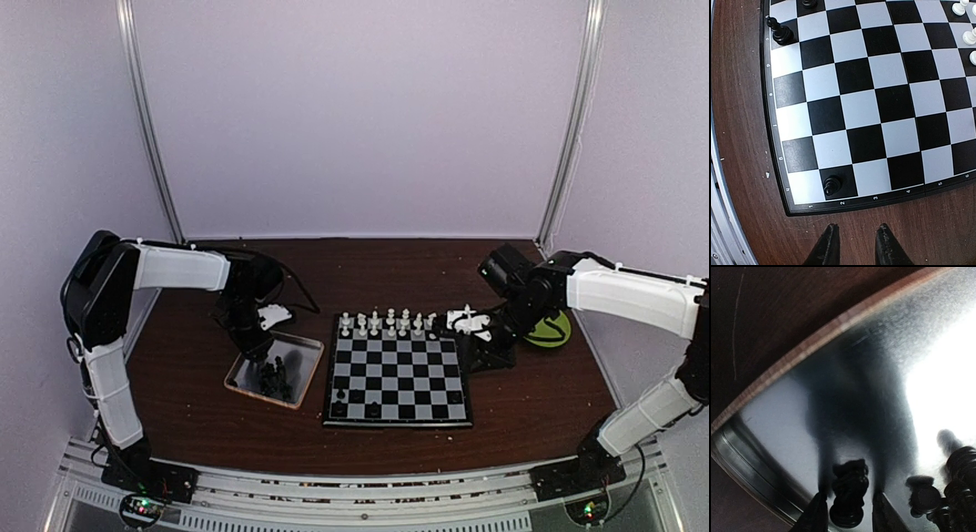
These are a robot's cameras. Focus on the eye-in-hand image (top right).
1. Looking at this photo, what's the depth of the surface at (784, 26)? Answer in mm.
Approximately 162mm
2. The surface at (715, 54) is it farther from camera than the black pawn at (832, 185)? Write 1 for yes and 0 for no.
1
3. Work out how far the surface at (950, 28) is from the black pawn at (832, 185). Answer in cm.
Approximately 19.9cm
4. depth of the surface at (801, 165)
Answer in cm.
Approximately 17.2cm
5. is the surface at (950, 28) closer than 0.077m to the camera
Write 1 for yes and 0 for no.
0
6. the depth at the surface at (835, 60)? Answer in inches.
Approximately 6.6in
